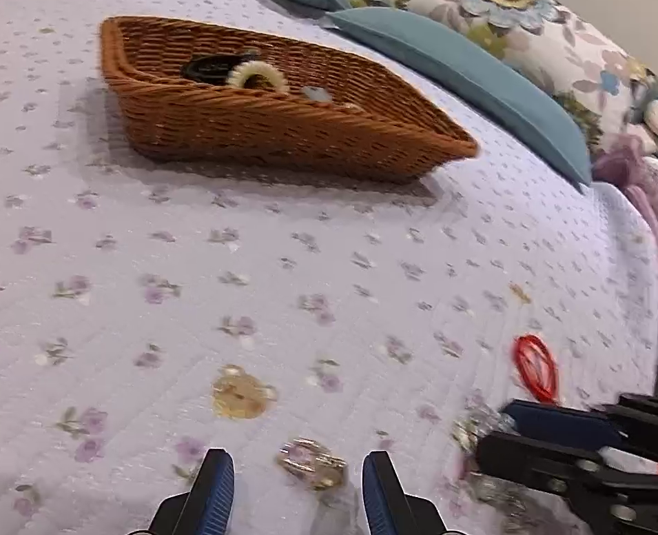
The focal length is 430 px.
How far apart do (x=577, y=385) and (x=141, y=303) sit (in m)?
0.262

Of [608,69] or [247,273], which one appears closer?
[247,273]

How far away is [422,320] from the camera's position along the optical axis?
0.722 feet

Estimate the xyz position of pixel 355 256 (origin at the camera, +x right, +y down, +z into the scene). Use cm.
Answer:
(1.5, -0.6, 24.4)

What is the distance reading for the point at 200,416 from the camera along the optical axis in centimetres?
12.9

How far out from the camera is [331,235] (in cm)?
25.1

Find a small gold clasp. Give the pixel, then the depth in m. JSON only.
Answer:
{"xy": [312, 462], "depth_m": 0.131}

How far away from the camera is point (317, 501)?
0.394ft

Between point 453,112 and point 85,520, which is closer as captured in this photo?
point 85,520

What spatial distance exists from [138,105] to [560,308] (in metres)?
0.335

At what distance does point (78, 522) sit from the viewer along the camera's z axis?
0.281 ft

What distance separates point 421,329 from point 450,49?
0.807 meters

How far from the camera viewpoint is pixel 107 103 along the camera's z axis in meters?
0.274

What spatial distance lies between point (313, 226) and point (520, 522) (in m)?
0.191

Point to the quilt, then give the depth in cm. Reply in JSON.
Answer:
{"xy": [35, 266], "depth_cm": 14.4}

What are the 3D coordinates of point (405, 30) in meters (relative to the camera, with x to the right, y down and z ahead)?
(0.167, -0.517, 0.808)

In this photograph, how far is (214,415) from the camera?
5.16 inches

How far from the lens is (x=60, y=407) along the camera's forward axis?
0.108 metres

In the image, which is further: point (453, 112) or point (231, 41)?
point (453, 112)
